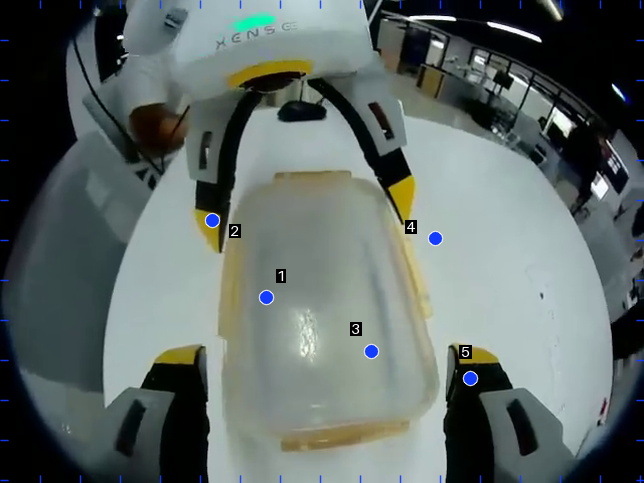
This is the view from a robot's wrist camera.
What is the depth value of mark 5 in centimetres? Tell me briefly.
It's about 6.1 cm away.
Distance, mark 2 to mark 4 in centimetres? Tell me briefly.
23.1 cm or so.
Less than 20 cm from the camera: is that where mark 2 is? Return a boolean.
True
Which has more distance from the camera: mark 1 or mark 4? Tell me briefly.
Mark 4 lies farther out.
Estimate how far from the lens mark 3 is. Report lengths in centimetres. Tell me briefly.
Around 15.4 cm.
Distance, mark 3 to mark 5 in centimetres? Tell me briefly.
approx 9.9 cm
